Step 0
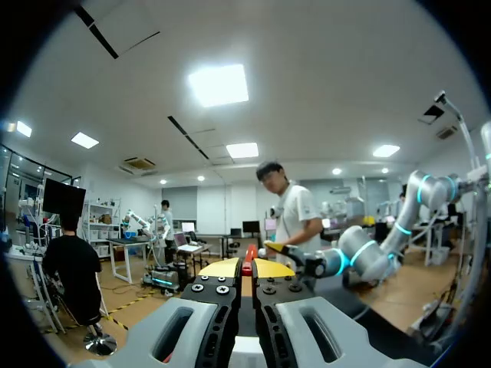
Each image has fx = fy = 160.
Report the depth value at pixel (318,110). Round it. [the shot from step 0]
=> The camera is 7ft from pixel (318,110).
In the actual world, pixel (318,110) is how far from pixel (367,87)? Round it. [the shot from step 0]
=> Around 3ft.
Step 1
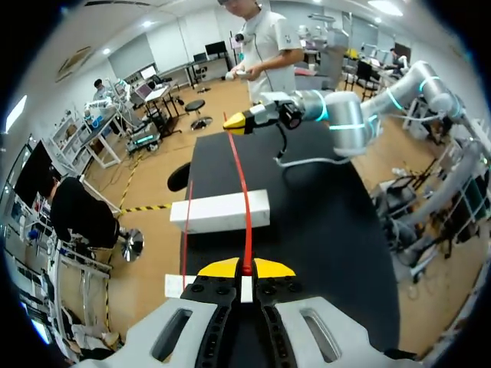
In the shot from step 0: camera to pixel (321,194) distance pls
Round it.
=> Around 16ft.
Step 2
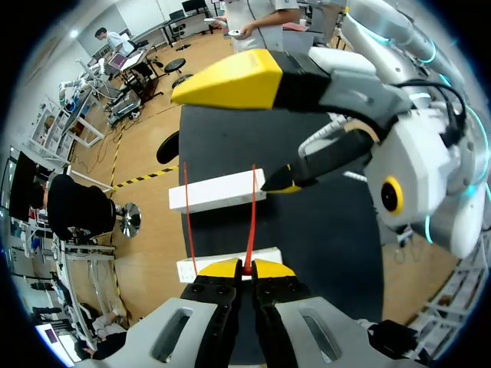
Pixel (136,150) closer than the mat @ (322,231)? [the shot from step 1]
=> no
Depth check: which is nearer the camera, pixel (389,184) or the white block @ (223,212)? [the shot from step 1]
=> The closer one is the white block @ (223,212).
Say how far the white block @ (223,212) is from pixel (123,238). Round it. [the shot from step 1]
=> 5ft
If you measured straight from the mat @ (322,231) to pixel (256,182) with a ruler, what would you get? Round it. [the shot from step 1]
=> Looks like 1ft.
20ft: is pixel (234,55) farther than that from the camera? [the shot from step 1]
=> no
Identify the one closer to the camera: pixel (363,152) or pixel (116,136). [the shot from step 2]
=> It looks like pixel (363,152) is nearer.
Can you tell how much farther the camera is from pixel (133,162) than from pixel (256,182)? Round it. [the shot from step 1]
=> by 5ft
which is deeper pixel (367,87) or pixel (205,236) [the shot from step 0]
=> Pixel (205,236).
